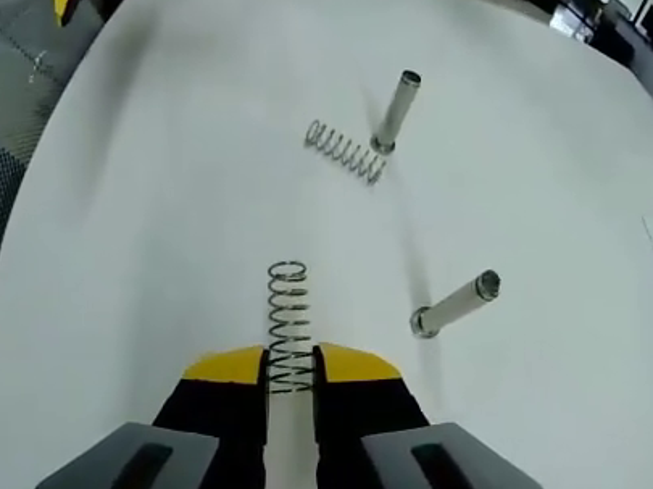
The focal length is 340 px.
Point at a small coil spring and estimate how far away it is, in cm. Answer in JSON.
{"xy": [328, 141], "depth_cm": 21.3}
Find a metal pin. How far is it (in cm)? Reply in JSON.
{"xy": [479, 292], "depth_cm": 10.8}
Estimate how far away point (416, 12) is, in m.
0.367
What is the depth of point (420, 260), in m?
0.175
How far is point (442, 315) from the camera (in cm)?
13.4
